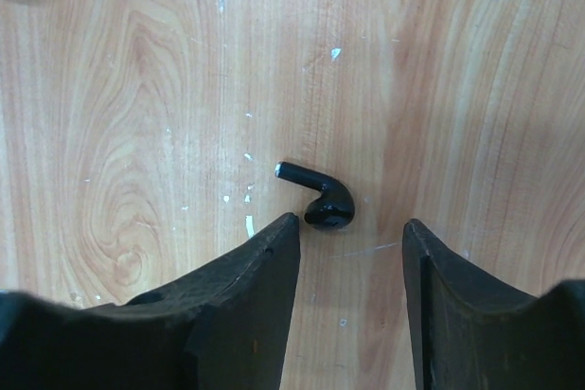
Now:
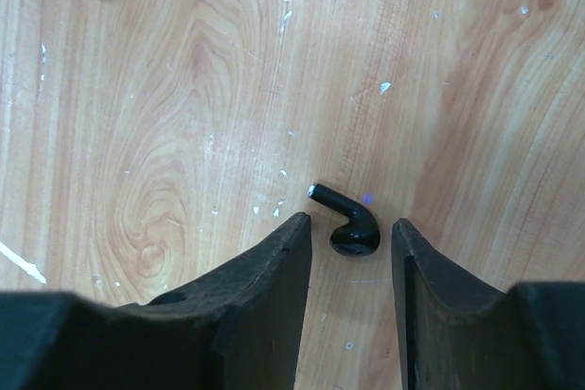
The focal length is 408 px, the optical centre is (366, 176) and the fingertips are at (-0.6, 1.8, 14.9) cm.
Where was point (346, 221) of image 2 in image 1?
[318, 195]
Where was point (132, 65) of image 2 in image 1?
[73, 69]
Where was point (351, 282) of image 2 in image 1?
[334, 257]
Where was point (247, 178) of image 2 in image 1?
[212, 167]
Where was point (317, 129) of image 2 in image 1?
[274, 106]
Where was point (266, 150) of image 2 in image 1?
[226, 136]
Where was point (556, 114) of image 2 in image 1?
[510, 55]
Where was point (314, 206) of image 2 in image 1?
[284, 185]
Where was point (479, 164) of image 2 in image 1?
[442, 119]
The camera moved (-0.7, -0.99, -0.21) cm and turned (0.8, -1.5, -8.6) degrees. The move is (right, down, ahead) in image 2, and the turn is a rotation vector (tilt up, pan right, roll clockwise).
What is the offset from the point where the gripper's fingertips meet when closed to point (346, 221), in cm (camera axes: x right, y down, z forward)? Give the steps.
Match in image 1: (318, 195)
Lens distortion: small
Without the rotation = (318, 195) rotated by (-0.8, 1.5, 8.6) degrees = (326, 194)
Disparity in y = 194 - 221 = -27 px
Pixels from centre = 194 - 176 = 18 px
Depth = (focal length * move down - pixels from centre * move ahead) / disparity = (408 * (-0.99) - 18 * (-0.21)) / (-27) = (-403.92 - (-3.78)) / (-27) = -400.14 / (-27) = 14.8 cm
Right of the camera = (x - centre x) * depth / focal length = (346 - 366) * 14.8 / 408 = -0.7 cm
Down from the camera = (y - centre y) * depth / focal length = (221 - 176) * 14.8 / 408 = 1.6 cm
From the fingertips = (right, down, depth) - fingertips = (-0.7, 1.6, 14.8) - (-0.6, 1.8, 14.9) = (-0.1, -0.2, -0.1) cm
Would closing now pinch that exact spot? yes
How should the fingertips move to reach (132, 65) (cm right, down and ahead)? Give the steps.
Match in image 1: (73, 69)
Lens distortion: small
Without the rotation = (73, 69) rotated by (-0.8, 1.5, 8.6) degrees = (108, 36)
Disparity in y = 36 - 65 = -29 px
Pixels from centre = 36 - 176 = -140 px
Depth = (focal length * move down - pixels from centre * move ahead) / disparity = (408 * (-0.99) - (-140) * (-0.21)) / (-29) = (-403.92 - 29.4) / (-29) = -433.32 / (-29) = 14.9 cm
Right of the camera = (x - centre x) * depth / focal length = (132 - 366) * 14.9 / 408 = -8.5 cm
Down from the camera = (y - centre y) * depth / focal length = (65 - 176) * 14.9 / 408 = -4.1 cm
From the fingertips = (right, down, depth) - fingertips = (-8.5, -4.1, 14.9) - (-0.6, 1.8, 14.9) = (-7.9, -5.9, 0.0) cm
Would closing now pinch that exact spot? no
